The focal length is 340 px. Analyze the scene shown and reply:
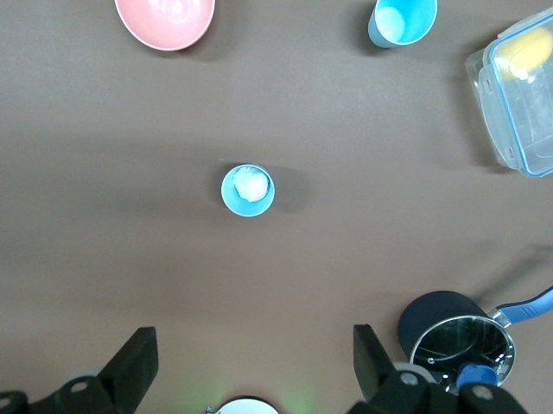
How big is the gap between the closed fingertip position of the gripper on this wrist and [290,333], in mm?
501

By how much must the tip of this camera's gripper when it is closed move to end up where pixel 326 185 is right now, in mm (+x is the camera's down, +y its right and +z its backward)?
(-97, 89, -388)

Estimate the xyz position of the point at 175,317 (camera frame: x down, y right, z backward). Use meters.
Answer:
(0.206, -0.193, -0.627)

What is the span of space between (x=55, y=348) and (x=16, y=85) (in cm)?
49.2

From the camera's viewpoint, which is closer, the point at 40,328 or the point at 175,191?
the point at 175,191

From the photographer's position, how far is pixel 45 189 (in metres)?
0.563

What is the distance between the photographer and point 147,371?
0.456ft

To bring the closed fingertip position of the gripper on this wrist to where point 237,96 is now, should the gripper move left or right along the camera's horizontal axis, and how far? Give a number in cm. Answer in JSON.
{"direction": "left", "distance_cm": 5.3}

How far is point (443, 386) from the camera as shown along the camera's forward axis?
0.569 m

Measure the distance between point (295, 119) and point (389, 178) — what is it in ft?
0.594

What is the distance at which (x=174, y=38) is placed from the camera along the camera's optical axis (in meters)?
0.482

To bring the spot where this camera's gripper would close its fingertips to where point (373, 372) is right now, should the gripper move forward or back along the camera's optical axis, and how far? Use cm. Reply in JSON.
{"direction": "back", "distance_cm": 4.8}

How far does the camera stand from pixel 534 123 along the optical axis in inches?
18.41

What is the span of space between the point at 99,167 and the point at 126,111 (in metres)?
0.106

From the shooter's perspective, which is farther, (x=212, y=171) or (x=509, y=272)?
(x=509, y=272)

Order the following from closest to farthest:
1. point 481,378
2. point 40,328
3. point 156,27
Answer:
point 156,27 < point 481,378 < point 40,328

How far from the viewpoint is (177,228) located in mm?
579

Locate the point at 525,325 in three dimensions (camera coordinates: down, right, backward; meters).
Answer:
(0.217, 0.457, -0.613)

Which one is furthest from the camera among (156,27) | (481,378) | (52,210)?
(52,210)

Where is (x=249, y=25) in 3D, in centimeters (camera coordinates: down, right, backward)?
(-26.9, -4.3, -48.7)

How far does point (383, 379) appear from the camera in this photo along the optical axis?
11.2 centimetres

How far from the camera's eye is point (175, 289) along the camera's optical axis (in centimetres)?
61.1

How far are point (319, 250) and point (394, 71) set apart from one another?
310 mm

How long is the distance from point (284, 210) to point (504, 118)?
1.144 ft

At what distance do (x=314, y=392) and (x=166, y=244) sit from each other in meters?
0.416

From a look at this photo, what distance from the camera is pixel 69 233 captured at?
0.585m

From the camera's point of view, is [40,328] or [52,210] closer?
[52,210]
